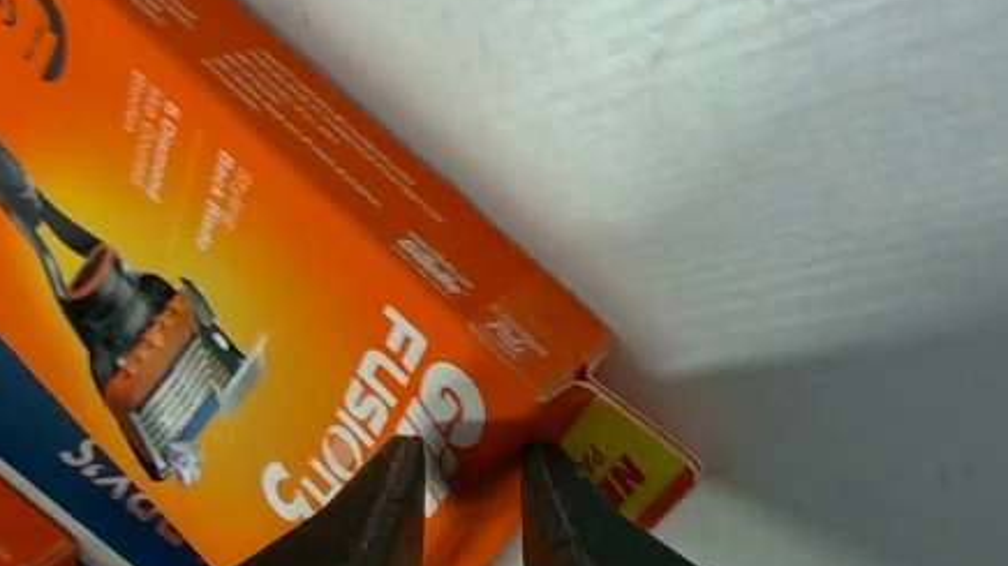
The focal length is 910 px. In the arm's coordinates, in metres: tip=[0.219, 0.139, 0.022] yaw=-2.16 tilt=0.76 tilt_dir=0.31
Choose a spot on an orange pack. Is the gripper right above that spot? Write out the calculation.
Orange pack: pixel (239, 280)
Spot straight below the gripper: (455, 444)
Gap right in the image ≈ -0.045 m
Gap up in the image ≈ 0.019 m
Image right, in the arm's axes = (cos(yaw), sin(yaw)) = (cos(-2.16), sin(-2.16)) = (-0.556, -0.831)
Image up, in the arm's axes = (-sin(yaw), cos(yaw)) = (0.831, -0.556)
Move = gap right × image right + gap up × image up = -0.045 × (-0.556, -0.831) + 0.019 × (0.831, -0.556) = (0.041, 0.027) m
Goal = tip + move = (0.219, 0.139) + (0.041, 0.027) = (0.260, 0.166) m
Distance to move = √(0.041² + 0.027²) = 0.049 m
Lined up (within 0.02 m)? 0.049 ≥ 0.02, so no
